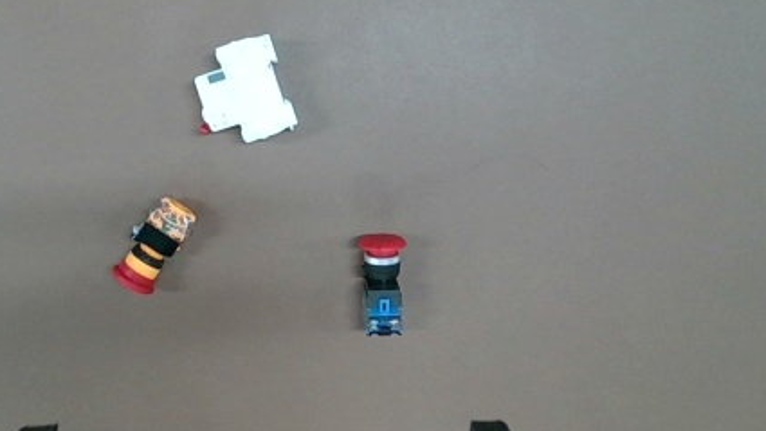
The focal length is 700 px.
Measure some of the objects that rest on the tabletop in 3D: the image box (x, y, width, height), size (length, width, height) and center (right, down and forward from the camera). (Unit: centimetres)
blue toy figure: [359, 233, 48, 102], [7.9, 3.2, 3.5], [-0.1, 5.4, 57.9] cm

